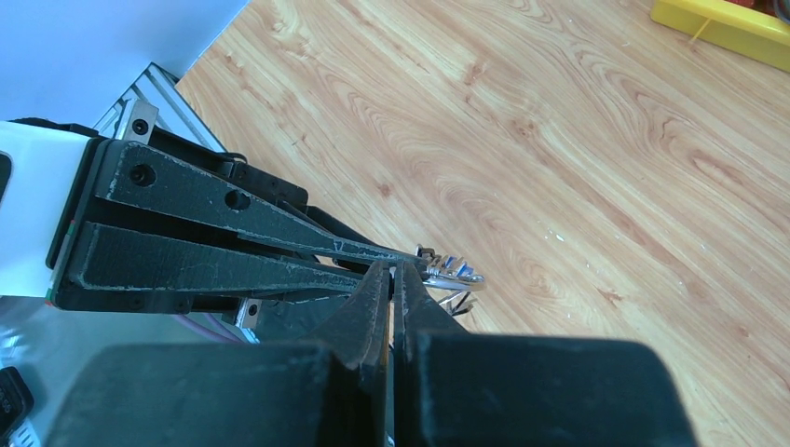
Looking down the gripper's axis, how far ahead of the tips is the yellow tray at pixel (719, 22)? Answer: That'd be 29.5 cm.
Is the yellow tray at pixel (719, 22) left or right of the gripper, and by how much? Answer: 30.8 cm right, approximately.
